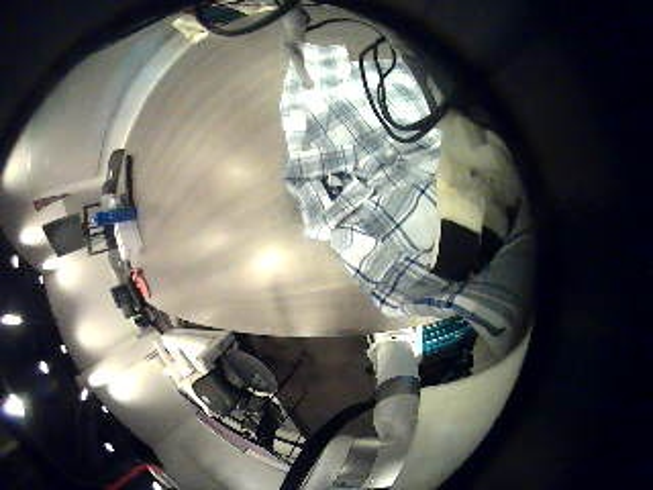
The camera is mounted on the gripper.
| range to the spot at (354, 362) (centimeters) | 115.3 |
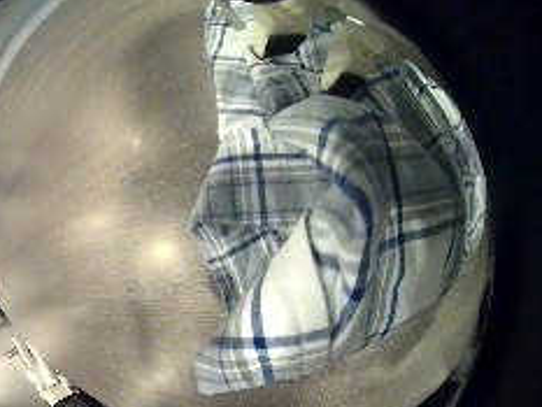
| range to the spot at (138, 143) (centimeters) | 8.2 |
